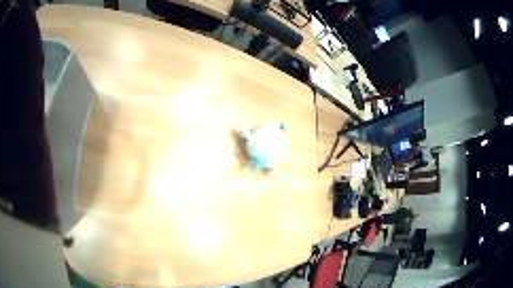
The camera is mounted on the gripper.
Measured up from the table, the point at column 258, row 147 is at 71 mm.
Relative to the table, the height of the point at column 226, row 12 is 70 mm.
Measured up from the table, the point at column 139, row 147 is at 0 mm.
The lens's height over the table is 388 mm.
